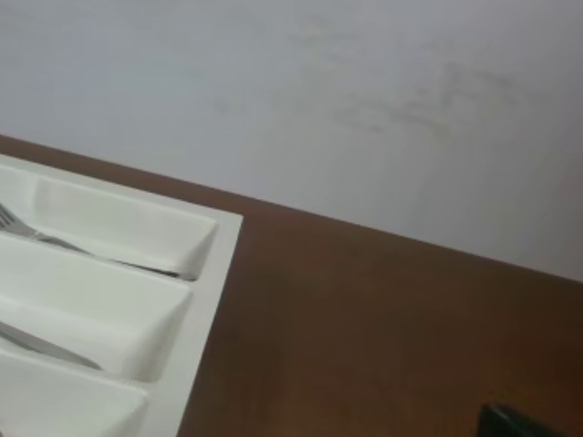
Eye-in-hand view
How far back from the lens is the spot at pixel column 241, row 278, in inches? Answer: 18.7 in
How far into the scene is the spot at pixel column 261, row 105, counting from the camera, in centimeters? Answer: 59.6 cm
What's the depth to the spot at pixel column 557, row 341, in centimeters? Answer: 52.3 cm
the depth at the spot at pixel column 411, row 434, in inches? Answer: 14.2 in
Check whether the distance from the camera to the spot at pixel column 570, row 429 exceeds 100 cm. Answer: No
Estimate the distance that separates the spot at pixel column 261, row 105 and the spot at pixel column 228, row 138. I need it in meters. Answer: 0.054 m
